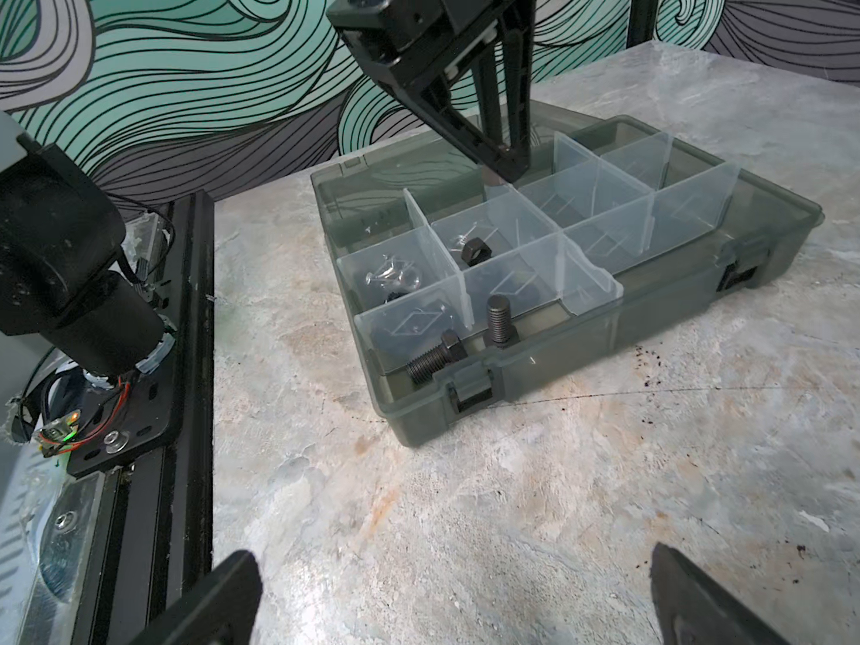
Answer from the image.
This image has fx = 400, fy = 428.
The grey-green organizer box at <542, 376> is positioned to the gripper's right.
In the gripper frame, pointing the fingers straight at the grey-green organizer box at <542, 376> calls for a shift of 6.0 centimeters to the right and 4.0 centimeters down.
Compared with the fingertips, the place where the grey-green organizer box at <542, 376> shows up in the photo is higher.
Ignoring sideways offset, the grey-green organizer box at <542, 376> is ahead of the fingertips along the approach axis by 15.0 centimeters.
